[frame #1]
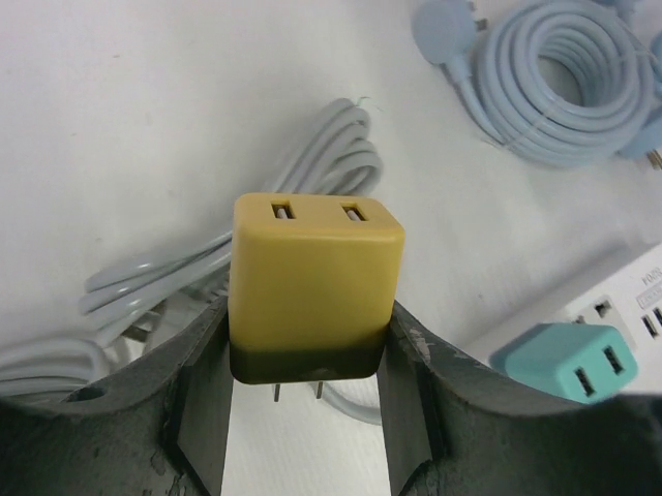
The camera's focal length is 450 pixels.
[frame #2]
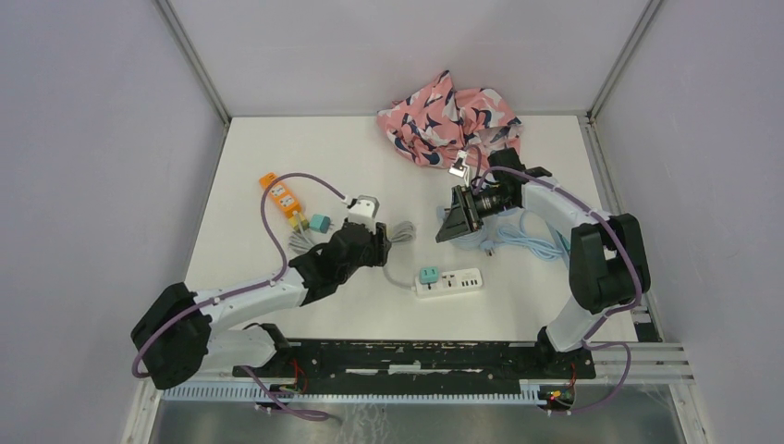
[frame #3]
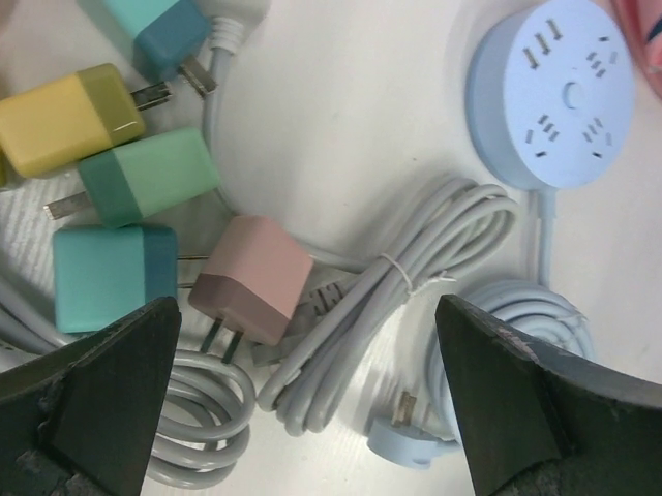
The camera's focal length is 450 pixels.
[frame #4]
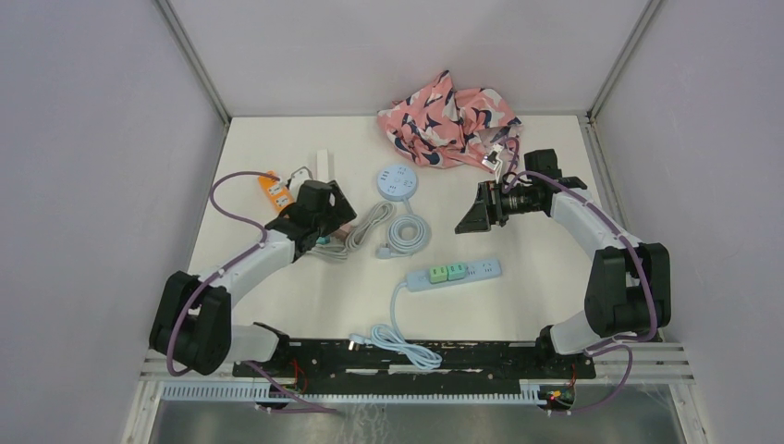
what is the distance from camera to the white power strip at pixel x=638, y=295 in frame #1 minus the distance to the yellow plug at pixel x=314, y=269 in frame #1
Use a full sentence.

Relative to the camera, the white power strip at pixel x=638, y=295 in frame #1 is deeper than the yellow plug at pixel x=314, y=269 in frame #1 by 153 mm.

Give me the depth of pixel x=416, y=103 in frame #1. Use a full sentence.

Along the camera's viewing axis, pixel x=416, y=103 in frame #1 is 279 mm out.

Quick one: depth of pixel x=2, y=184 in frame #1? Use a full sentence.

Pixel x=2, y=184 in frame #1 lies at roughly 215 mm from the camera.

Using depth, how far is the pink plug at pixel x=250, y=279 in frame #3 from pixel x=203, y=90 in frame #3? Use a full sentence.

The direct distance between the pink plug at pixel x=250, y=279 in frame #3 and pixel x=203, y=90 in frame #3 works out to 79 mm.

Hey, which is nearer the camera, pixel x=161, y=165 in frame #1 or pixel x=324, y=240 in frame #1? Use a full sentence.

Between pixel x=161, y=165 in frame #1 and pixel x=324, y=240 in frame #1, the lens is nearest to pixel x=324, y=240 in frame #1.

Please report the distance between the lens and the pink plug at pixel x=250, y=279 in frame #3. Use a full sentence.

Along the camera's viewing axis, the pink plug at pixel x=250, y=279 in frame #3 is 182 mm out.

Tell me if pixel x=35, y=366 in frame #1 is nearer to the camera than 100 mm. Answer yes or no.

No

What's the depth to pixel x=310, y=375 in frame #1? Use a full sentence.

From where the picture was taken, pixel x=310, y=375 in frame #1 is about 121 mm away.

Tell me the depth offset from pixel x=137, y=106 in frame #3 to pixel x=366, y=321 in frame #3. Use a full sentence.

Pixel x=366, y=321 in frame #3 sits deeper in the scene than pixel x=137, y=106 in frame #3, by 44 mm.

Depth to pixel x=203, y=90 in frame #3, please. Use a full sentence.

Looking through the camera, pixel x=203, y=90 in frame #3 is about 178 mm away.

